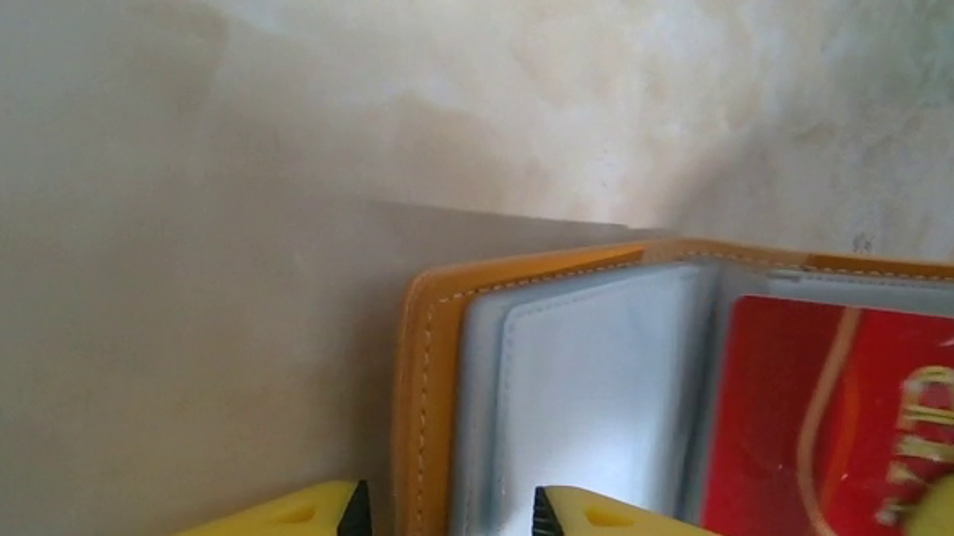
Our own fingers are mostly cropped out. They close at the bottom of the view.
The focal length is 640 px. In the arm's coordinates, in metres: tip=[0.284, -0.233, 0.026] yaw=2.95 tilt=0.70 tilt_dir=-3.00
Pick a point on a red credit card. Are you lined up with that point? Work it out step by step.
Red credit card: pixel (850, 405)
Going straight down, the gripper lands at: (453, 514)
Error right in the picture ≈ 0.063 m
Error up in the picture ≈ 0.009 m
Picture right, in the arm's axes = (cos(yaw), sin(yaw)) = (cos(2.95), sin(2.95)) = (-0.982, 0.190)
Picture up, in the arm's axes = (-sin(yaw), cos(yaw)) = (-0.190, -0.982)
Move = error right * picture right + error up * picture up = 0.063 * (-0.982, 0.190) + 0.009 * (-0.190, -0.982) = (-0.064, 0.003) m
Goal = tip + move = (0.284, -0.233) + (-0.064, 0.003) = (0.220, -0.230) m
Distance to move = sqrt((-0.064)^2 + 0.003^2) = 0.064 m
Lined up (within 0.02 m)? 0.064 >= 0.02, so no
